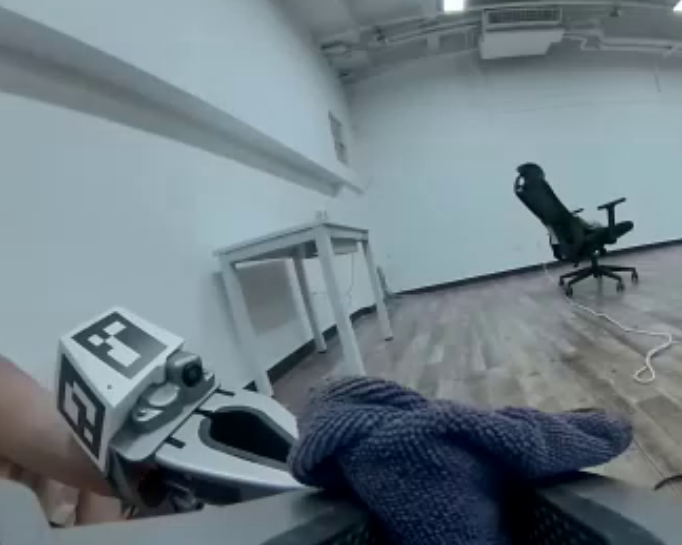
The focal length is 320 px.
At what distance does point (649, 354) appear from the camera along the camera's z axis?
2.435ft

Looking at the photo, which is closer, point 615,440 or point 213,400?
point 615,440

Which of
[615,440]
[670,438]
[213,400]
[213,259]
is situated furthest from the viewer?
[213,259]

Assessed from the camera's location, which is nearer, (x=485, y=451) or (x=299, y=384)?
(x=485, y=451)

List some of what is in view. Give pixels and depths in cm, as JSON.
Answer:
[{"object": "cloth", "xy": [440, 497], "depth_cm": 7.0}]

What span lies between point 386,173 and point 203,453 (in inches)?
150.51

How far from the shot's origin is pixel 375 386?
95mm

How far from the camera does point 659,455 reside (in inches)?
14.78

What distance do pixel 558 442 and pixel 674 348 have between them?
4.273 feet

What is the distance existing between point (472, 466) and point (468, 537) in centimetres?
2.2

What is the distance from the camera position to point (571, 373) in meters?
0.87

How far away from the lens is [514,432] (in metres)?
0.07

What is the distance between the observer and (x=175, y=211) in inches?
58.75

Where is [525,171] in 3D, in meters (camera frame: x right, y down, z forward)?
(1.205, -0.739, 1.900)

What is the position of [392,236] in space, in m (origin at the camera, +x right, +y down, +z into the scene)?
(0.582, -0.423, 3.733)

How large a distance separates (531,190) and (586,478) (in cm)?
229.9

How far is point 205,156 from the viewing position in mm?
1735

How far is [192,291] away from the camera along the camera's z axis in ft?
4.92
